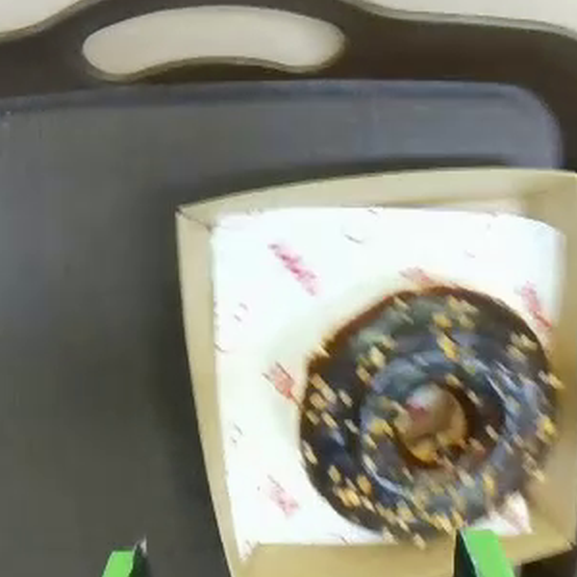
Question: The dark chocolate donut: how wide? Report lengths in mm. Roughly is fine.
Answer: 90 millimetres

